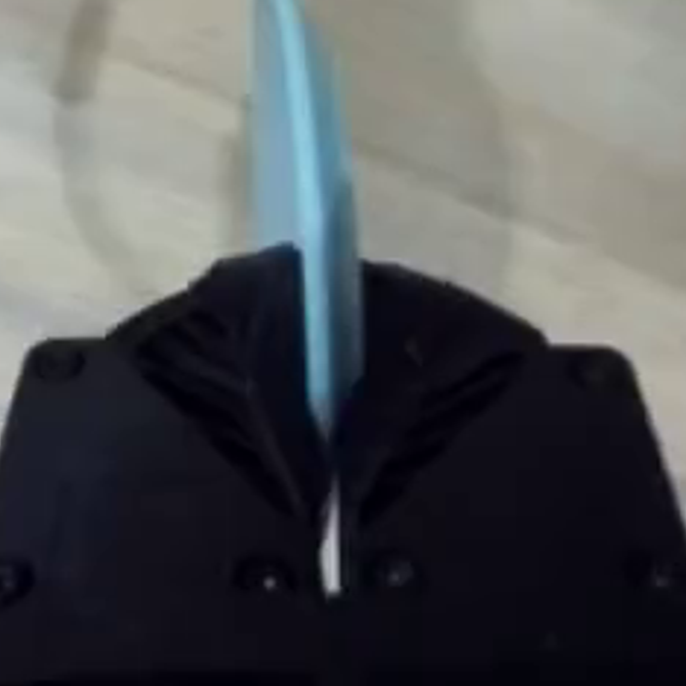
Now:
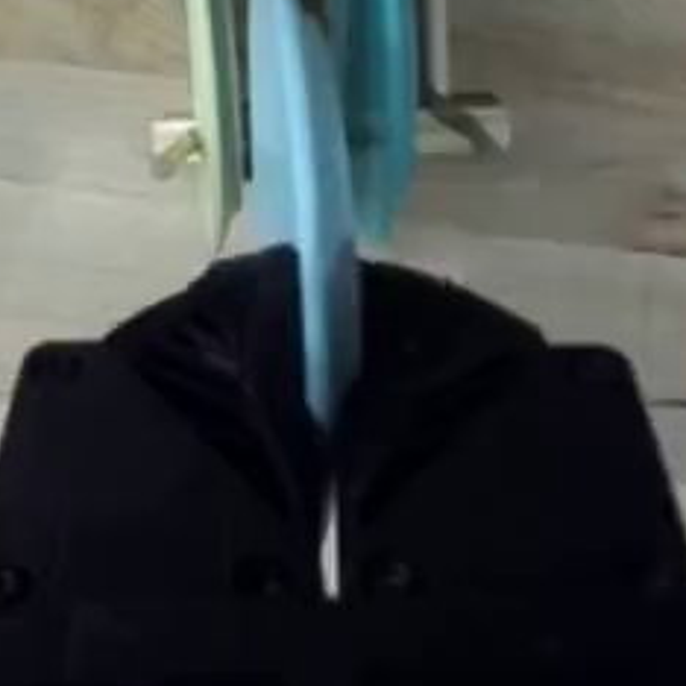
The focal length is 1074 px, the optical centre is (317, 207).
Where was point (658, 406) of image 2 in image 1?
out of view
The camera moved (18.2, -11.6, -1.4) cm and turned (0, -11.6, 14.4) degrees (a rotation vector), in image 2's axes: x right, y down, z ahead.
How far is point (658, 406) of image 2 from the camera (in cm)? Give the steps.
In image 1: out of view, so can't triangulate
Depth by eye ≈ 41.5 cm
